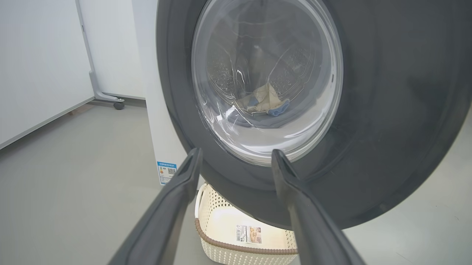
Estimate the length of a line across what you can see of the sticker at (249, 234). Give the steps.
True span: about 7.6 cm
Opposite edges: (236, 233), (261, 235)
Span in the image = sqrt((261 - 236)^2 + (235 - 233)^2) = 25 px
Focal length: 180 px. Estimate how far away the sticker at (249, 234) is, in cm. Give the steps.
Depth = focal length * true span / span in the image = 180 * 7.6 / 25 = 54.7 cm
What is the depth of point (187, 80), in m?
0.405
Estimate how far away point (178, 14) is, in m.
0.339
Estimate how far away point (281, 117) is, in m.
0.481
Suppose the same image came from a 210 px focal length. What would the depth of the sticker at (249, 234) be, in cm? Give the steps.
Depth = focal length * true span / span in the image = 210 * 7.6 / 25 = 63.8 cm
